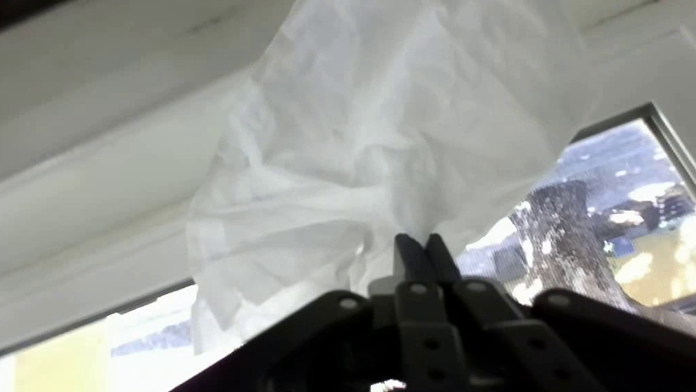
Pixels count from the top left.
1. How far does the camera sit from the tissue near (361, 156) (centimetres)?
16.5 cm
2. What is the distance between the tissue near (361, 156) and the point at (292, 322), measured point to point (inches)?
2.7 in
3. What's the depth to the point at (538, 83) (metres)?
0.164 m
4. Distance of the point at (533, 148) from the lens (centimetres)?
16.6 cm
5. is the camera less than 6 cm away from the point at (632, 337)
nope
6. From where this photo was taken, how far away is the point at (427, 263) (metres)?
0.145 m
